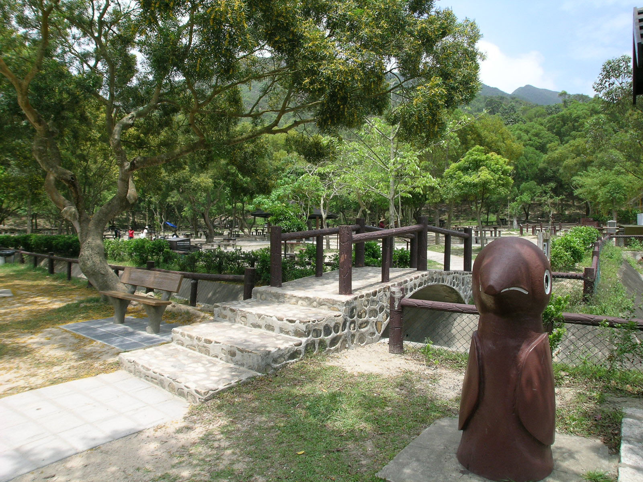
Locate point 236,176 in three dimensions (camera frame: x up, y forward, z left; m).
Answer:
(1.60, 11.02, 2.10)

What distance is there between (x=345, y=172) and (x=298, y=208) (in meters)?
5.08

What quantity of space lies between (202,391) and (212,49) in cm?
483

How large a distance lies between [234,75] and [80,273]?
28.5ft

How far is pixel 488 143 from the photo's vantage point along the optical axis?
31.0 metres

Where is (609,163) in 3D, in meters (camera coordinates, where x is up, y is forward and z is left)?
(5.03, 28.84, -18.76)

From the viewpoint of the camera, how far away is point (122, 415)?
3.90 meters

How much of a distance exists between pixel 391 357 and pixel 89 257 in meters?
6.34

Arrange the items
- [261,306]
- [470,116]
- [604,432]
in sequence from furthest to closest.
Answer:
[470,116], [261,306], [604,432]

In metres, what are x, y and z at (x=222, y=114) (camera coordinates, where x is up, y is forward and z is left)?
(2.90, 10.18, 2.27)

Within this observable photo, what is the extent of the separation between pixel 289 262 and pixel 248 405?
5625mm

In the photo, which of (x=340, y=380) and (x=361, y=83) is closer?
(x=340, y=380)

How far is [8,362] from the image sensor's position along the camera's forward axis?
5.43 metres

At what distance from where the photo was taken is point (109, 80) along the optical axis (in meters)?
9.52

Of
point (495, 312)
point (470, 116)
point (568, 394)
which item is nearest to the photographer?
point (495, 312)

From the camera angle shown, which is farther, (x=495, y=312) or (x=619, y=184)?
(x=619, y=184)

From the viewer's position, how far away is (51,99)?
9344 mm

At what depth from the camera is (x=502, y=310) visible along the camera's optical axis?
2.73 metres

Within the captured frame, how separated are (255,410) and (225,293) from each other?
5.72 meters

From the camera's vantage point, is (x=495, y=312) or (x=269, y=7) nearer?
(x=495, y=312)

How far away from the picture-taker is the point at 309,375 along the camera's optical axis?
468 centimetres

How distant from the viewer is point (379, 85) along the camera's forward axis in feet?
24.5

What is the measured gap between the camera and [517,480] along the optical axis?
2.61 metres
